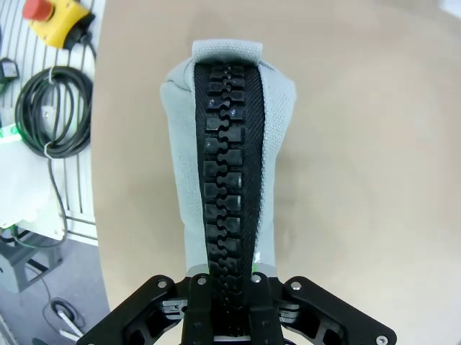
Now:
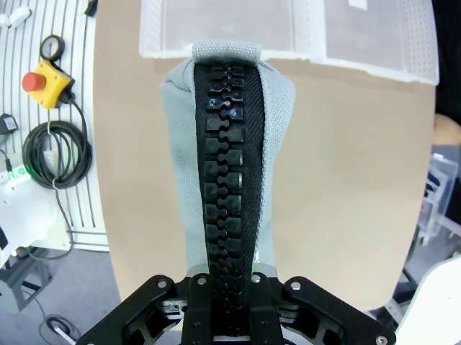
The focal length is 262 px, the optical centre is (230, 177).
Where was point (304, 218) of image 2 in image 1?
[410, 243]
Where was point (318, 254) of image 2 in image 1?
[409, 297]
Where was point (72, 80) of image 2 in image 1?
[90, 15]
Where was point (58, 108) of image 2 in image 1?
[69, 49]
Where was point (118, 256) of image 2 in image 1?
[112, 267]
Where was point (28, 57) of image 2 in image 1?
out of view
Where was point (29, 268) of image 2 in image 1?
[37, 247]
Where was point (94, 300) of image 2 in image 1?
[104, 291]
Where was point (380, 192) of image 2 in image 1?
out of view
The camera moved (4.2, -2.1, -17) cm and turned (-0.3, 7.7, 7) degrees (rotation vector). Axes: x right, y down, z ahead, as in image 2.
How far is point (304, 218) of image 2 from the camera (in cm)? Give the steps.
Match in image 1: (410, 243)
Lens distortion: too large to triangulate
Estimated depth ≈ 41.6 cm
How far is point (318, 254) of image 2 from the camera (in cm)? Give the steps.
Match in image 1: (409, 297)
Lens distortion: too large to triangulate
Estimated depth ≈ 43.8 cm
